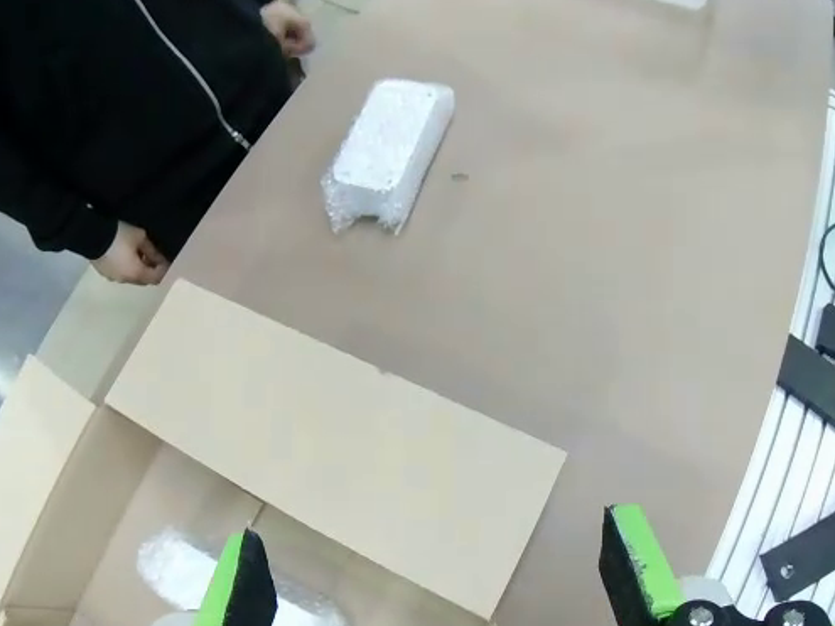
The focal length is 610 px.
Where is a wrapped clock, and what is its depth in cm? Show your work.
Position in the image: (388, 154)
Endpoints: (346, 139), (426, 175)
Apparent span = √((426 - 346)² + (175 - 139)²) = 88 px
True span ≈ 8.7 cm
Depth = focal length · true span / apparent span = 610 · 8.7 / 88 = 60.3 cm
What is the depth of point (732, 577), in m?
0.558
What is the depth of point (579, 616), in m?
0.448
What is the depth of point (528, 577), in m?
0.466
